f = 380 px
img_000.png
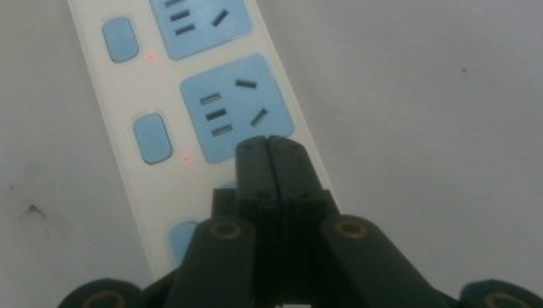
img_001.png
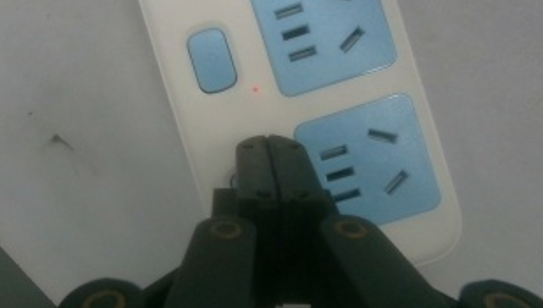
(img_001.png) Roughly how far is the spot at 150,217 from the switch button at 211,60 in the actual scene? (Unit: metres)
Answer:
About 0.065 m.
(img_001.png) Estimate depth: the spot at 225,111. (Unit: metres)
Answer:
About 0.108 m.
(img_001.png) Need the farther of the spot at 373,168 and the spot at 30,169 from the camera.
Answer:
The spot at 30,169.
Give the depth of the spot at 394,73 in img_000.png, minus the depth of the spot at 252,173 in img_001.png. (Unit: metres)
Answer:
0.091 m.
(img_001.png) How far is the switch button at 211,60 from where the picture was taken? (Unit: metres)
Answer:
About 0.107 m.
